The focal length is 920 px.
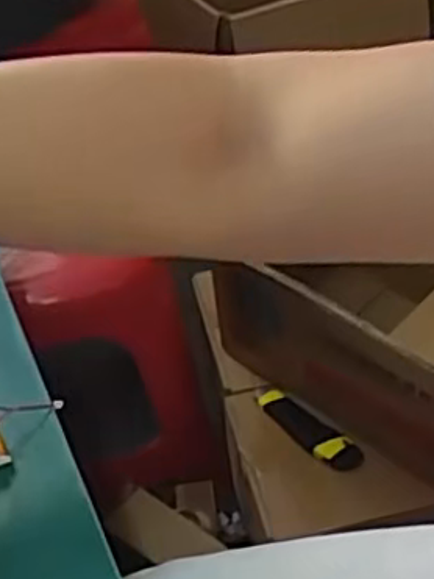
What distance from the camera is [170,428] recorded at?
1.26 metres

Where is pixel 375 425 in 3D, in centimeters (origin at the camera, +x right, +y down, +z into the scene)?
(17.4, 14.9, 99.9)

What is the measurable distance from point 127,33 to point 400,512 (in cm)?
98.6

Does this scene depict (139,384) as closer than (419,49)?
No

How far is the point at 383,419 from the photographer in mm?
998

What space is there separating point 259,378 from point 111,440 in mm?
259

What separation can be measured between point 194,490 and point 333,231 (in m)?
0.89

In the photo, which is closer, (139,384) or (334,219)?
(334,219)

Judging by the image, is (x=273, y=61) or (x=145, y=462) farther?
(x=145, y=462)

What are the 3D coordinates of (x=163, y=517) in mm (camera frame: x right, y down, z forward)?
(-73, 306, 1226)

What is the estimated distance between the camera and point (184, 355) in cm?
121.2

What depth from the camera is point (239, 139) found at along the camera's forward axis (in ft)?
1.36

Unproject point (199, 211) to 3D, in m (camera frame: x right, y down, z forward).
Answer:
(-0.007, -0.034, 0.425)

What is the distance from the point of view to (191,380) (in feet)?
4.06

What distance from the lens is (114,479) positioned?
126.6cm

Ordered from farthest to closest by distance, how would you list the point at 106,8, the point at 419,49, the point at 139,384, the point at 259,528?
the point at 106,8 → the point at 139,384 → the point at 259,528 → the point at 419,49

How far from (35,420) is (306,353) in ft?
1.80

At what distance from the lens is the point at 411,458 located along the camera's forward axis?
979 mm

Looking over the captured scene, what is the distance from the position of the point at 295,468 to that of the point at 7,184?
26.12 inches

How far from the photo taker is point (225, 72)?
1.403 feet

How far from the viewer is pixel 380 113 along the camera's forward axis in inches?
16.12

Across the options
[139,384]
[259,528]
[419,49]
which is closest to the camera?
[419,49]

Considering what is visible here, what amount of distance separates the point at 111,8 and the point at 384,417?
35.70 inches
